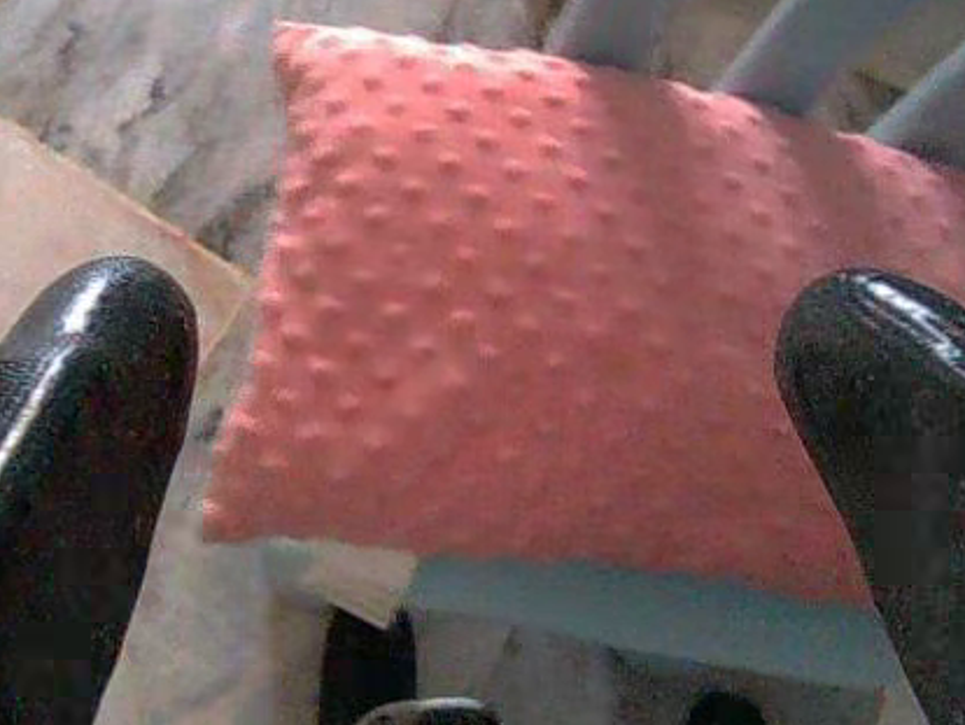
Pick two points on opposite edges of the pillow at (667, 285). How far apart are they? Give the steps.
Actual span ≈ 21.2 cm
Opposite edges: (629, 567), (694, 89)
Span in pixels = √((694 - 629)² + (567 - 89)²) = 482 px
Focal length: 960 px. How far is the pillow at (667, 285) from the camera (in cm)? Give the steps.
Distance from the camera = focal length × actual span / span in pixels = 960 × 21.2 / 482 = 42.2 cm
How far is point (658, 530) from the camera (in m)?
0.387
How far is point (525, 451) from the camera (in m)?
0.379
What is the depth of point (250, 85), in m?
0.782
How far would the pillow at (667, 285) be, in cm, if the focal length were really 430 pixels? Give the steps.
Distance from the camera = focal length × actual span / span in pixels = 430 × 21.2 / 482 = 18.9 cm
